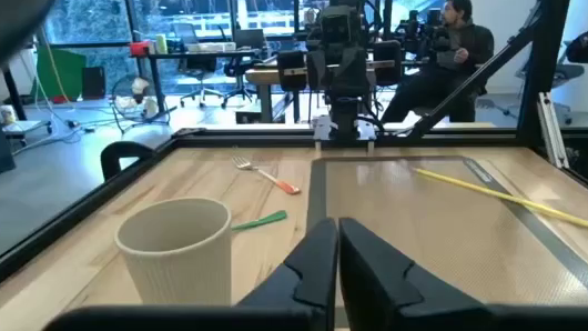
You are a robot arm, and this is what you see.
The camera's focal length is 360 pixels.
Question: Of pixel [500, 106] and pixel [156, 12], which has the smaller depth?
Answer: pixel [500, 106]

Question: distance from camera to pixel [28, 176], in m? No need to be exact. Just the number.
Answer: 3.1

Question: Judging from the image, how far is pixel [500, 106] from pixel [151, 10], in m? No need to be exact. Just the number.
Answer: 3.9

Question: distance camera pixel [545, 141]
Answer in m. No need to be exact. Just the number.
Answer: 0.6

Question: Which one is closer up, pixel [12, 224] or pixel [61, 179]?
Answer: pixel [12, 224]

Question: How much distance separates the camera from pixel [151, 10], in m? No need to be exact. Just the number.
Answer: 4.1

